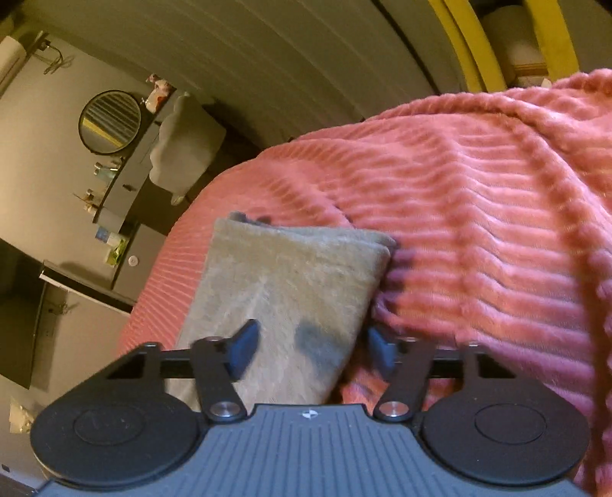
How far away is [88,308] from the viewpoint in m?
1.491

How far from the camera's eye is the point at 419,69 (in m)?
0.589

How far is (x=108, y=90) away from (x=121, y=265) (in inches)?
47.09

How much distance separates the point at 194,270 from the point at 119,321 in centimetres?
181.9

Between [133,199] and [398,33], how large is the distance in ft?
4.768

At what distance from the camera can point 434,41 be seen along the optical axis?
47.9 centimetres

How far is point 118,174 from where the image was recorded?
3.989ft

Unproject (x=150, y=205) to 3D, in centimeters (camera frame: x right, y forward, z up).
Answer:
(-94.0, 138.8, 31.1)

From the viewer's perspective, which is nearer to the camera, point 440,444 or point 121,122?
point 440,444

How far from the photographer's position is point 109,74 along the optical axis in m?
1.201

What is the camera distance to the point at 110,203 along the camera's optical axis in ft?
3.978

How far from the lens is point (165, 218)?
1468mm

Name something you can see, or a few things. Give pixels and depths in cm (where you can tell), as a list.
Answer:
- dark dresser (129,183): 126.4 cm
- round mirror (110,121)

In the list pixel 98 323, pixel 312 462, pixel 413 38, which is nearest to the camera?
pixel 312 462

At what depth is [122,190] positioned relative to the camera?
1244 millimetres

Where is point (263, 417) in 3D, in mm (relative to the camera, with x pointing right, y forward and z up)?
(-12, 55, -35)

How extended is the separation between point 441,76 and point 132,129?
5.907 ft

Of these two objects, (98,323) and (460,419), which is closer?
(460,419)
